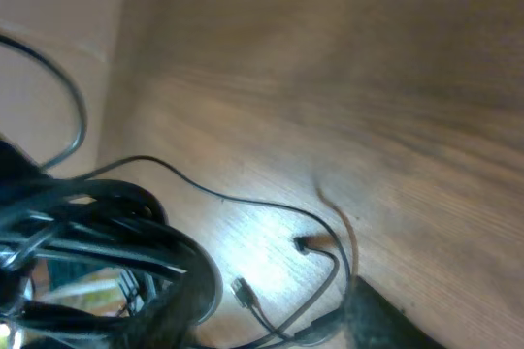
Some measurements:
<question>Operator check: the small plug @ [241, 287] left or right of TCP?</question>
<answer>Left</answer>
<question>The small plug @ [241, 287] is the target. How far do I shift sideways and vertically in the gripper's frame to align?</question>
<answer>3.9 cm left / 18.2 cm down</answer>
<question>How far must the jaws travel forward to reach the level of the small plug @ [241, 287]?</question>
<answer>Approx. 18.6 cm</answer>
